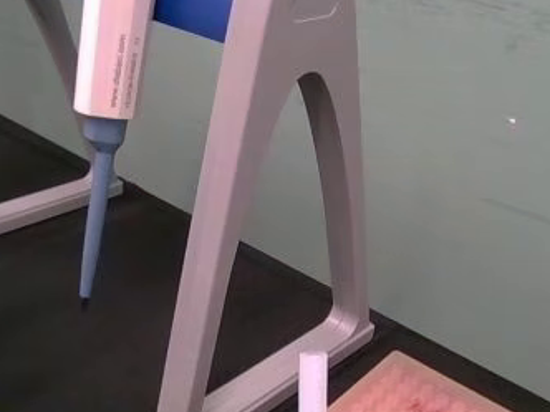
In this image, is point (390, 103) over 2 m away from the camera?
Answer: no
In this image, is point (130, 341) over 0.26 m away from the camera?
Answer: yes
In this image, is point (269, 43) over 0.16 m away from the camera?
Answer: yes
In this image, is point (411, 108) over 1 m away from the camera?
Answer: no
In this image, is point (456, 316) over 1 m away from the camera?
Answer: no
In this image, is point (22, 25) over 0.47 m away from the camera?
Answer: yes
